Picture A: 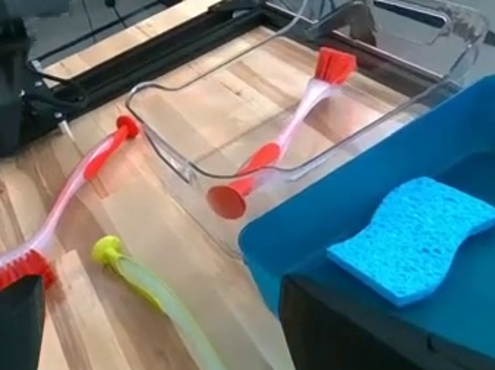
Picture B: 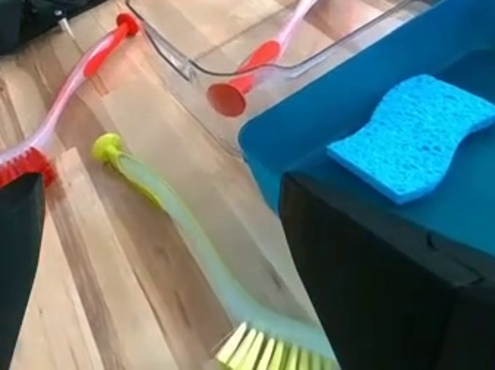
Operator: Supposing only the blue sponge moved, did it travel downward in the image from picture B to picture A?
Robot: Yes.
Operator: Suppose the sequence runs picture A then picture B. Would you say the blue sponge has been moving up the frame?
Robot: Yes.
